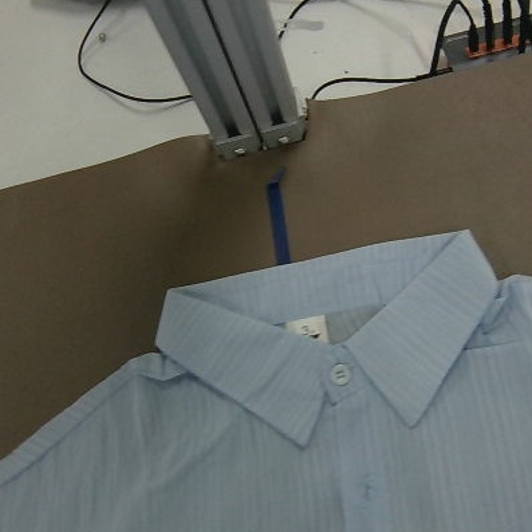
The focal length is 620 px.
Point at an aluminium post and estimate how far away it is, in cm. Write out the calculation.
Position in the image: (232, 59)
Opposite edges: (168, 52), (272, 20)
Apparent size = √((272 - 168)² + (52 - 20)²) = 109 px
Physical size ≈ 6.3 cm
Depth = focal length × physical size / apparent size = 620 × 6.3 / 109 = 35.8 cm
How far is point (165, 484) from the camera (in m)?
0.37
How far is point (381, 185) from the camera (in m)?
0.43
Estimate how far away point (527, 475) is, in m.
0.34
